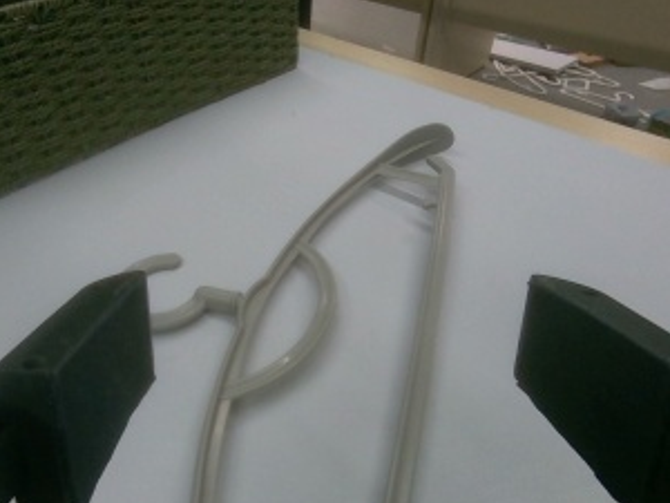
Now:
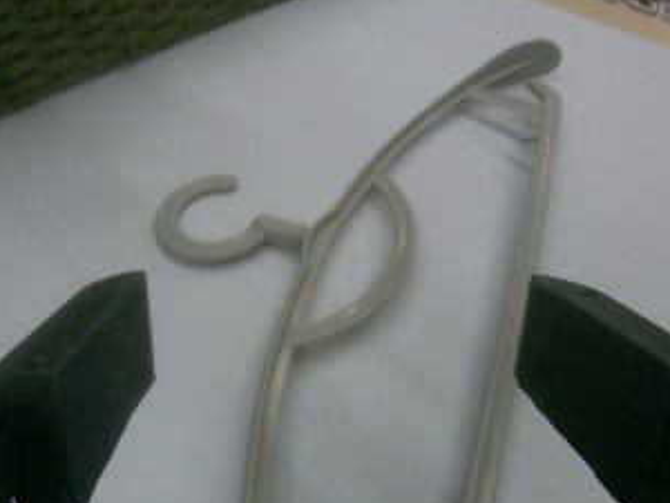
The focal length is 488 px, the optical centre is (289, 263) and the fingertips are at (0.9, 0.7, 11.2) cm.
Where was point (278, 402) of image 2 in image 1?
[219, 447]
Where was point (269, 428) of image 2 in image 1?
[211, 469]
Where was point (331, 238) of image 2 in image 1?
[264, 301]
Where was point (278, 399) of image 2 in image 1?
[218, 444]
